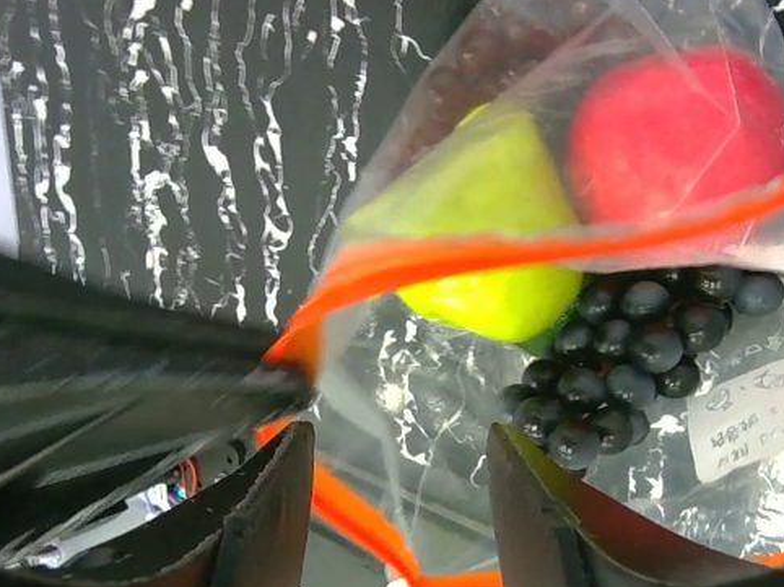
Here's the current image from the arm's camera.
Which way should the gripper drift, left or right, to bump into the red apple?
right

In an upside-down mirrored copy of this picture, flipped only top to bottom, which half holds the red apple: right or left?
right

